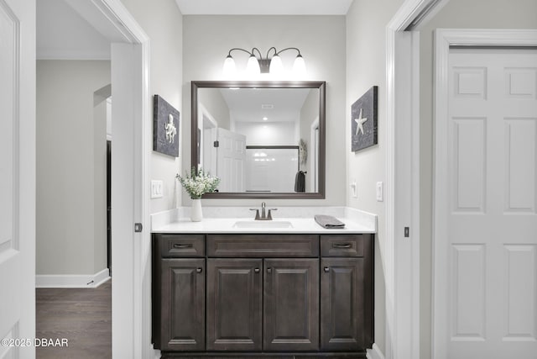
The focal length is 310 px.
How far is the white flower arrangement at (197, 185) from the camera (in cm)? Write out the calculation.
Edge pixels: (177, 173), (196, 199)
Real size ≈ 25.4 cm
Size in pixels = √((196 - 177)² + (199 - 173)²) = 32 px
Depth = focal length × real size / size in pixels = 310 × 25.4 / 32 = 246.1 cm
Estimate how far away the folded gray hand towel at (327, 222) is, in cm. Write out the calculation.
Edge pixels: (314, 221), (344, 223)
Real size ≈ 21.0 cm
Size in pixels = √((344 - 314)² + (223 - 221)²) = 30 px
Depth = focal length × real size / size in pixels = 310 × 21.0 / 30 = 217.0 cm
